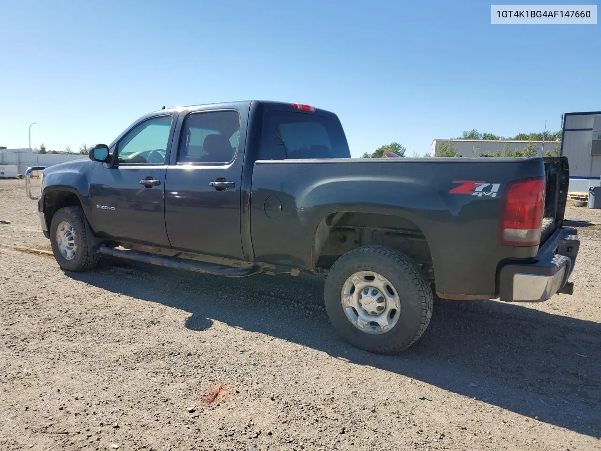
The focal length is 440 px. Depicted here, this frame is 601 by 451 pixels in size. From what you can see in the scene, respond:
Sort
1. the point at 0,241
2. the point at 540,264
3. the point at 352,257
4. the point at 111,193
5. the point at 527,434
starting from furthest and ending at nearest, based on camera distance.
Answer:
the point at 0,241
the point at 111,193
the point at 352,257
the point at 540,264
the point at 527,434

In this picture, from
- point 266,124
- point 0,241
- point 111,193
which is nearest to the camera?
point 266,124

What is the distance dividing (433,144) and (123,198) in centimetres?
5358

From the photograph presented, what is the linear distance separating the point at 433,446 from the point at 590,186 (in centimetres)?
2466

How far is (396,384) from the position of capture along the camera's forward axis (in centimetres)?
304

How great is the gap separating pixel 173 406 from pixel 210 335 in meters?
1.08

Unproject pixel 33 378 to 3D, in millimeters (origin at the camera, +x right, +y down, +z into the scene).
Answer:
(-1868, 1068, 3039)

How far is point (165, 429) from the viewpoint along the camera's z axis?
2482 millimetres

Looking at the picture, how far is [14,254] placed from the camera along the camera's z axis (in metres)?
6.68

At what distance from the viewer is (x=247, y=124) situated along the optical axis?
4176mm

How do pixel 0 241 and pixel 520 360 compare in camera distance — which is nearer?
pixel 520 360

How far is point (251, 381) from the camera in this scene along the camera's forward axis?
9.89 ft

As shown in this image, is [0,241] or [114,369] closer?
[114,369]

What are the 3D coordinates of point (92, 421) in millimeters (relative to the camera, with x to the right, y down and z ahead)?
(-1220, 1148, 2555)

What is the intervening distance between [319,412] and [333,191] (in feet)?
5.40

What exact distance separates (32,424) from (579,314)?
15.7ft

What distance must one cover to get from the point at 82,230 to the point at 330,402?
4125 millimetres

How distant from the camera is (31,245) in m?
7.31

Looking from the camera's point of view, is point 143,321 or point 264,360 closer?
point 264,360

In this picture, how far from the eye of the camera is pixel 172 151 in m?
4.66

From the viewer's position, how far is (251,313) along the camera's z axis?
4.33m

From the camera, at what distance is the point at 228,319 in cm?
416

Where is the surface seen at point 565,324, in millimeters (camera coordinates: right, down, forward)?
(2518, 943, 4133)
